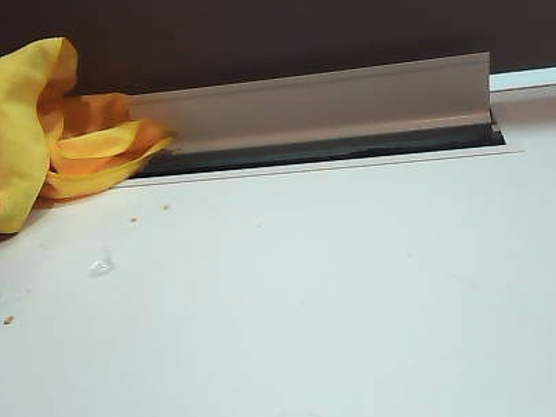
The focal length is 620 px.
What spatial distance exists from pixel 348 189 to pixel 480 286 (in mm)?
170

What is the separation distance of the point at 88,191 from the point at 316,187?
8.67 inches

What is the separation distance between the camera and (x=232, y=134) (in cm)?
67.2

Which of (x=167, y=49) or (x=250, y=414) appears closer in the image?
(x=250, y=414)

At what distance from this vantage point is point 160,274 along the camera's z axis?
44.6 centimetres

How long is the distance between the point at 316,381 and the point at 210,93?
1.331 ft

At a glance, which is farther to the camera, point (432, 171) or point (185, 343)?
point (432, 171)

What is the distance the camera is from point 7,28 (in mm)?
685

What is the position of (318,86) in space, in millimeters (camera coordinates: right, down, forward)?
(40, -123, 638)

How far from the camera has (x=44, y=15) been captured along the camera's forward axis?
0.67 m

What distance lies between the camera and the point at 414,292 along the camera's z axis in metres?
0.38

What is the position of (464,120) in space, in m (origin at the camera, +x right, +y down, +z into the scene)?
(0.179, -0.084, 0.610)

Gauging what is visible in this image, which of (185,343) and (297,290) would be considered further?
(297,290)

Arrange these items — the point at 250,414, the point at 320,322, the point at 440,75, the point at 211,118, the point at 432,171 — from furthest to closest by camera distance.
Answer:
the point at 211,118 > the point at 440,75 > the point at 432,171 > the point at 320,322 > the point at 250,414

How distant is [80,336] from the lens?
1.289 feet

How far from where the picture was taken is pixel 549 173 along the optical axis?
0.48m

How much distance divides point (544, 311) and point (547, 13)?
14.63 inches

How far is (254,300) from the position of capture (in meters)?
0.40

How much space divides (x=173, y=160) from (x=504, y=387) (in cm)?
43.1

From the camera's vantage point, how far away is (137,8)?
0.66 metres

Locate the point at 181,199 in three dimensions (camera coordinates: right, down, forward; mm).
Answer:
(-86, -8, 555)

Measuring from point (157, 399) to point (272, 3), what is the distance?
0.43 meters

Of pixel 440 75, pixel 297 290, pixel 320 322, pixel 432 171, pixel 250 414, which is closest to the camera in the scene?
pixel 250 414
